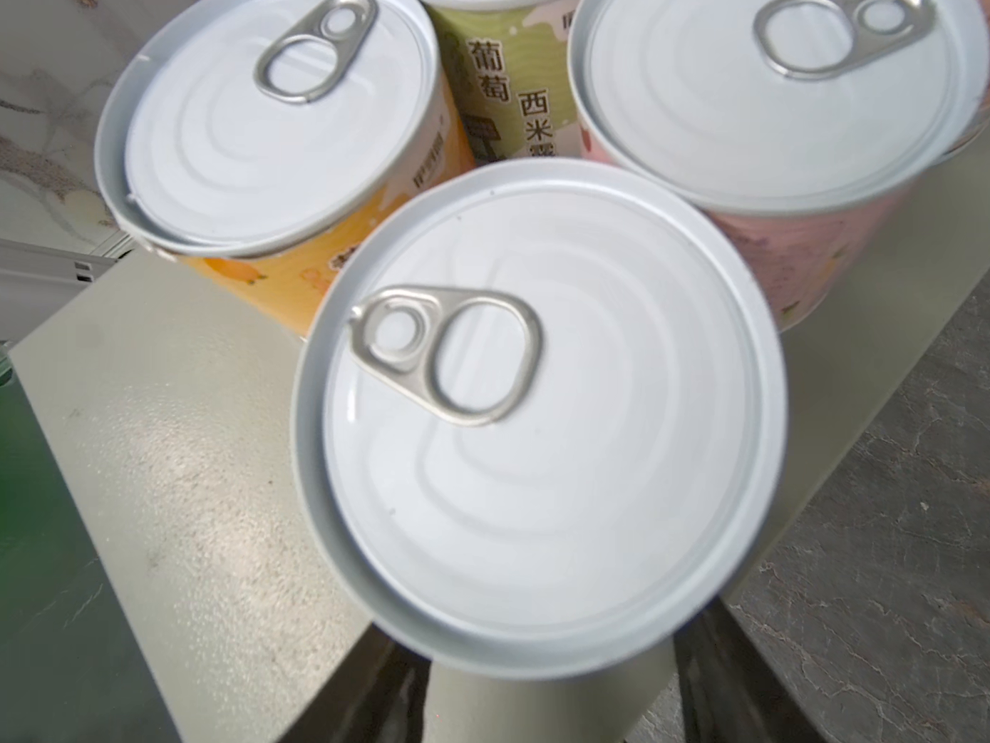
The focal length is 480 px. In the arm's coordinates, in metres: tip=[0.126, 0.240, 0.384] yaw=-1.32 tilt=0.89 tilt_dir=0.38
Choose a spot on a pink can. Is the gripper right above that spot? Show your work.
Pink can: pixel (781, 43)
Where the gripper would land: (545, 601)
Gap right in the picture ~ 0.052 m
Gap up in the picture ~ 0.094 m
Picture right, in the arm's axes = (cos(yaw), sin(yaw)) = (cos(-1.32), sin(-1.32)) = (0.248, -0.969)
Picture up, in the arm's axes = (-sin(yaw), cos(yaw)) = (0.969, 0.248)
Move = gap right * picture right + gap up * picture up = 0.052 * (0.248, -0.969) + 0.094 * (0.969, 0.248) = (0.104, -0.027) m
New position = tip + move = (0.126, 0.240) + (0.104, -0.027) = (0.230, 0.213) m
Distance to move = sqrt(0.104**2 + (-0.027)**2) = 0.107 m
Lined up (within 0.02 m)? 0.107 >= 0.02, so no
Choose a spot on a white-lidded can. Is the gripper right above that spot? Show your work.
White-lidded can: pixel (539, 428)
Where the gripper would land: (545, 601)
Gap right in the picture ~ 0.004 m
Gap up in the picture ~ 0.024 m
Picture right, in the arm's axes = (cos(yaw), sin(yaw)) = (cos(-1.32), sin(-1.32)) = (0.248, -0.969)
Picture up, in the arm's axes = (-sin(yaw), cos(yaw)) = (0.969, 0.248)
Move = gap right * picture right + gap up * picture up = 0.004 * (0.248, -0.969) + 0.024 * (0.969, 0.248) = (0.024, 0.002) m
New position = tip + move = (0.126, 0.240) + (0.024, 0.002) = (0.150, 0.242) m
Distance to move = sqrt(0.024**2 + 0.002**2) = 0.024 m
Lined up (within 0.02 m)? 0.024 >= 0.02, so no
